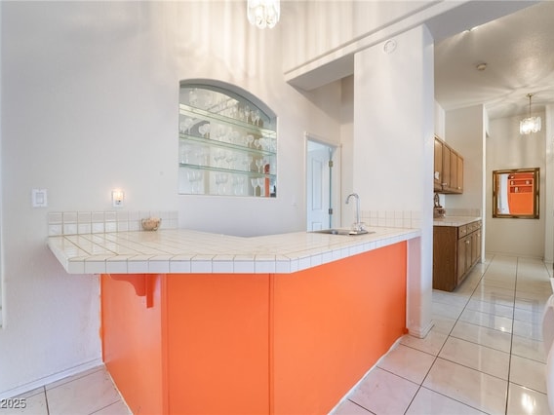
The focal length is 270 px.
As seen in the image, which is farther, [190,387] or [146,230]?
[146,230]

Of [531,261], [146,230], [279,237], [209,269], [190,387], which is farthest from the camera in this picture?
[531,261]

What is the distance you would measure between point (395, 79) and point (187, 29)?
6.03ft

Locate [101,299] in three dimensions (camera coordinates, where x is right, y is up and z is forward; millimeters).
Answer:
(-1217, -641, 1925)

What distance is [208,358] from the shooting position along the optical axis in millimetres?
1180

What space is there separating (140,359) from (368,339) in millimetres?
1352

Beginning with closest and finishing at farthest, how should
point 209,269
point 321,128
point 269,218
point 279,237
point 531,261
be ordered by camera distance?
point 209,269
point 279,237
point 269,218
point 321,128
point 531,261

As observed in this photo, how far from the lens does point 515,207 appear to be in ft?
18.4

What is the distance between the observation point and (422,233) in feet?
7.26

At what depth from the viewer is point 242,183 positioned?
9.61ft

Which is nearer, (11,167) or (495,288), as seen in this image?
(11,167)

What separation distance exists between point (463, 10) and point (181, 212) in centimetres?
269

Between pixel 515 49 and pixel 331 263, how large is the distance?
154 inches

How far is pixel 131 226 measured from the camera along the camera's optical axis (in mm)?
2031

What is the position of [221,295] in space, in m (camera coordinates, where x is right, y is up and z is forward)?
(-0.23, -0.38, 1.17)

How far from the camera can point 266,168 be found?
3.16 metres

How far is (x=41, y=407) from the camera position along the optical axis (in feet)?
5.08

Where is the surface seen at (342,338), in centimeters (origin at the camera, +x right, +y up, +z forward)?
(38, -75, 155)

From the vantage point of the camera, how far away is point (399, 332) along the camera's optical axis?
87.4 inches

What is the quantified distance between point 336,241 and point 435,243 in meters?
2.62

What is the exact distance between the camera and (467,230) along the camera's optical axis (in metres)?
3.77

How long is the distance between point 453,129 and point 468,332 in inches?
174

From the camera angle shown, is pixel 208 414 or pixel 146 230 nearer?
pixel 208 414
